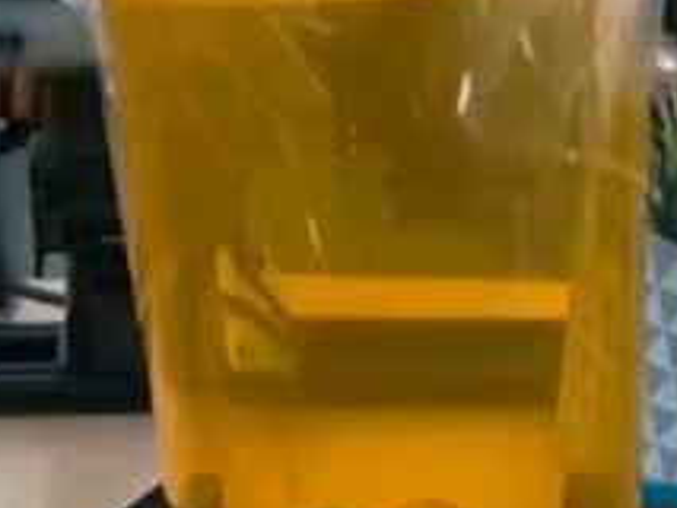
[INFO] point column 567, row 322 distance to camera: 74 mm
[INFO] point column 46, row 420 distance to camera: 507 mm
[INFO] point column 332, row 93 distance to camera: 68 mm
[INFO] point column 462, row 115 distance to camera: 69 mm
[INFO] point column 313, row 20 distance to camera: 66 mm
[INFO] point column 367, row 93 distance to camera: 68 mm
